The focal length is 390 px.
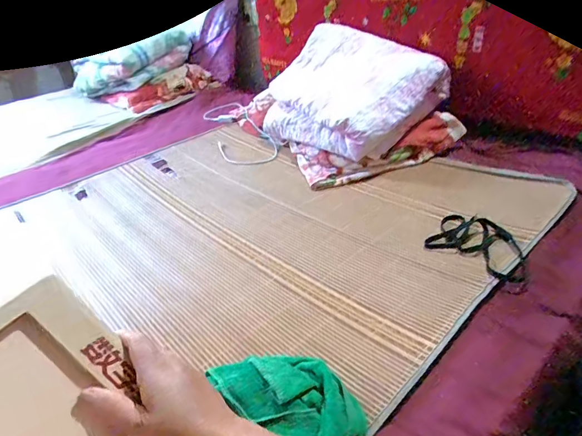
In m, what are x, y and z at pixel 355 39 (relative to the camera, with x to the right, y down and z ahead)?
(0.182, -0.506, 1.115)

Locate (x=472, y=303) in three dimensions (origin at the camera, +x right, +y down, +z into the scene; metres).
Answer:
(0.260, 0.124, 0.567)

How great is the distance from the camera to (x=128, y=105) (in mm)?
1581

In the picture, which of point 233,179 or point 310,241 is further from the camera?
point 233,179

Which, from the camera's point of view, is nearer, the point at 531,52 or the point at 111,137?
the point at 531,52

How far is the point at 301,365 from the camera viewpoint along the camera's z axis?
47.4 cm

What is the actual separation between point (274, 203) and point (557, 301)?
24.62 inches

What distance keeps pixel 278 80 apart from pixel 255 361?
994 millimetres

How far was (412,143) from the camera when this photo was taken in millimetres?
1025

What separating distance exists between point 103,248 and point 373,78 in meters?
0.758

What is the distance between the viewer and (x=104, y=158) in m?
1.256

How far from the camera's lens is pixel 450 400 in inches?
18.60

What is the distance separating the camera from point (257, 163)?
3.628 feet

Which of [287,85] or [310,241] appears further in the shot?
[287,85]

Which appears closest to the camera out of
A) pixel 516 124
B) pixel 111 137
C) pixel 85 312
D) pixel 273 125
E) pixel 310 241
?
pixel 85 312

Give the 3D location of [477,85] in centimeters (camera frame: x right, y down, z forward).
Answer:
(47.6, -33.8, 100.9)

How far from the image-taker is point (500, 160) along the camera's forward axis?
1016 mm

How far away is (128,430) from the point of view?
1.071 feet

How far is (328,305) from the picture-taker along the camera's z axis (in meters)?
0.622

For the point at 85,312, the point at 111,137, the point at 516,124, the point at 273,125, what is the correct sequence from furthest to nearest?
the point at 111,137, the point at 273,125, the point at 516,124, the point at 85,312

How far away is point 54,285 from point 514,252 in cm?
65.3

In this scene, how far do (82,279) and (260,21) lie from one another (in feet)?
3.775

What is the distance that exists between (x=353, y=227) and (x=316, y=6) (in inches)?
32.86
